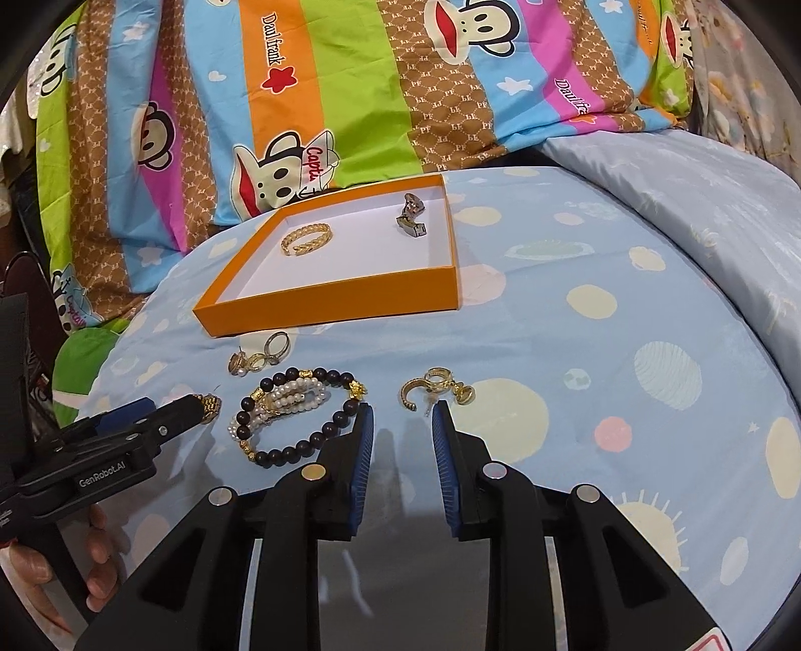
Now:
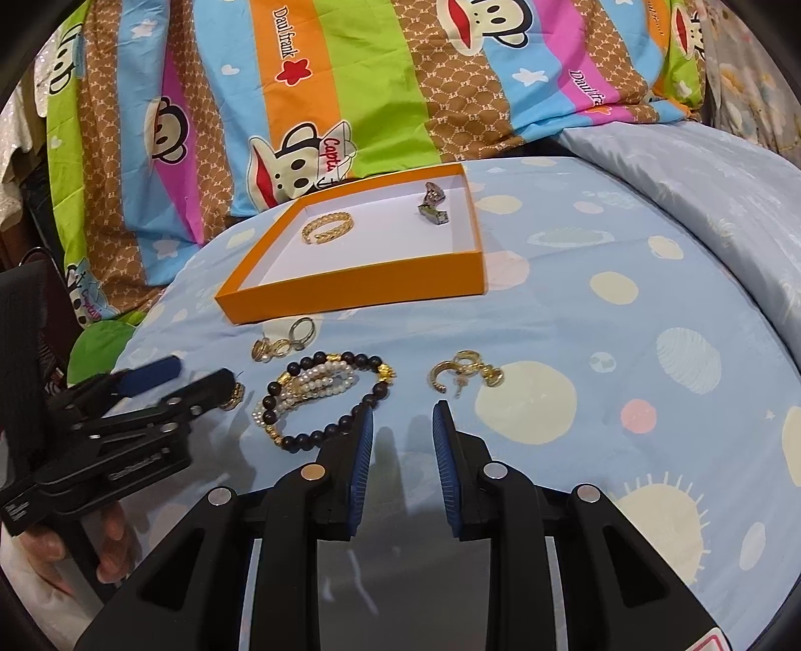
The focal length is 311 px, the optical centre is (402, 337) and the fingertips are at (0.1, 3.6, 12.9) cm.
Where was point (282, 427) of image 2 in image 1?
[256, 442]
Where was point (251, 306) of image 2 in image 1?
[228, 319]
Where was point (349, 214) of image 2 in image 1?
[328, 225]
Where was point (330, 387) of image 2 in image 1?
[302, 403]
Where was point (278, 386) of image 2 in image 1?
[251, 402]
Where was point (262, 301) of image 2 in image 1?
[240, 314]
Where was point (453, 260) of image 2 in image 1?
[428, 275]
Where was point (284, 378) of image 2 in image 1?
[257, 394]
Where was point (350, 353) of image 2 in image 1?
[322, 370]
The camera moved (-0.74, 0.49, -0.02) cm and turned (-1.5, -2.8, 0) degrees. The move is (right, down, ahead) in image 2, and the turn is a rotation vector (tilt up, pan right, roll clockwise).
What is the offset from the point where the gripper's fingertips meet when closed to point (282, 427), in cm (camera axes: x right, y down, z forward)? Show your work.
Same point in image 1: (256, 442)
Lens distortion: too large to triangulate
Estimated depth: about 15.8 cm
Right of the camera: about -6.6 cm
Down from the camera: about 5.0 cm
Offset = (right, down, depth) - fingertips = (-6.6, 5.0, 15.8) - (0.1, 3.6, 12.9) = (-6.7, 1.4, 2.9) cm
Between the fingers? no
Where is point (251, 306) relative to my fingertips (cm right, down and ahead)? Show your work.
Same point in image 1: (228, 319)
Lens distortion: too large to triangulate
Estimated depth: about 21.9 cm
Right of the camera: about -11.7 cm
Down from the camera: about -2.4 cm
Offset = (right, down, depth) - fingertips = (-11.7, -2.4, 21.9) - (0.1, 3.6, 12.9) = (-11.8, -6.0, 9.0) cm
Between the fingers? no
